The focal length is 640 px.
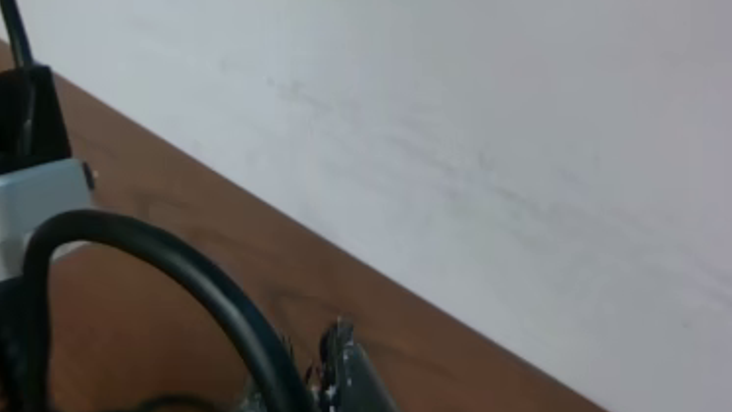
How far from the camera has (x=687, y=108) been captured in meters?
0.45

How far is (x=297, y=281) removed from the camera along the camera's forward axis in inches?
24.32

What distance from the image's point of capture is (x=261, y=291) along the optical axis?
598 millimetres

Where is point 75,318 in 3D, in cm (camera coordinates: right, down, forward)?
(-24.8, 9.7, 52.5)

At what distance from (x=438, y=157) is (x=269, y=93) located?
0.662ft

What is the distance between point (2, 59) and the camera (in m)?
0.92

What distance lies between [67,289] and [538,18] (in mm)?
455

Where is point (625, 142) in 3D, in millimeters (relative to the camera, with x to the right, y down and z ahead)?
(185, -47, 478)

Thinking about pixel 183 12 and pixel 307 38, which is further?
pixel 183 12

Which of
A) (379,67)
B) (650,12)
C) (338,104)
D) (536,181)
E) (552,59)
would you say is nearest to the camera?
(650,12)

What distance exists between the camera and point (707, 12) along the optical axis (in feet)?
1.39

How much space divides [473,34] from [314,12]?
162 millimetres

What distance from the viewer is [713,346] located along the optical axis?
1.632 ft

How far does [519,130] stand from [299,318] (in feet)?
0.82

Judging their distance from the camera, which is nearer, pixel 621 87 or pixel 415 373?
pixel 621 87

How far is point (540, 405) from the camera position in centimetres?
54.4

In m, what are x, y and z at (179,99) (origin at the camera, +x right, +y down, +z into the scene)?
(-0.227, -0.130, 0.752)

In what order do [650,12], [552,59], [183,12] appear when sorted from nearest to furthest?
[650,12] → [552,59] → [183,12]

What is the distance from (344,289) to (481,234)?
142 millimetres

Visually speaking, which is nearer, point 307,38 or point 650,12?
point 650,12

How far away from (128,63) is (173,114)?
0.319ft

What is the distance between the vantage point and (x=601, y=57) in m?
0.47

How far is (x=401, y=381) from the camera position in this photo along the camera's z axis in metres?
0.54
